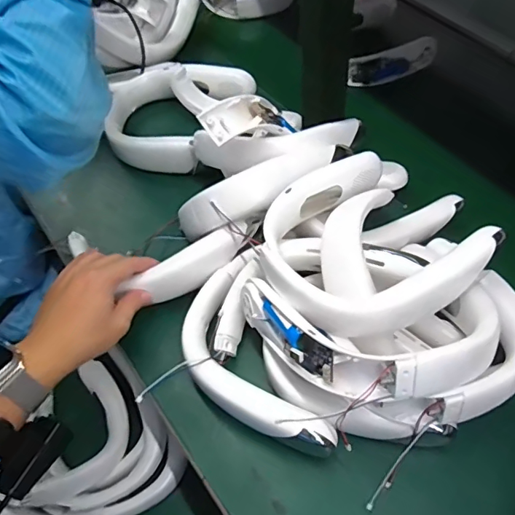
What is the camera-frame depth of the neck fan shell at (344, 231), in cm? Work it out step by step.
Edge pixels: (265, 215), (470, 285)
Physical size across the view: about 20.9 cm
Size in pixels = sqrt((470 - 265)^2 + (285 - 215)^2) = 217 px
Focal length: about 480 px
Distance from the camera = focal length * physical size / size in pixels = 480 * 20.9 / 217 = 46.2 cm
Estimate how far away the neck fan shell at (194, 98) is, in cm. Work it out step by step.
Edge pixels: (110, 90), (256, 90)
Physical size across the view: about 21.1 cm
Size in pixels = 256 - 110 = 146 px
Distance from the camera = focal length * physical size / size in pixels = 480 * 21.1 / 146 = 69.4 cm
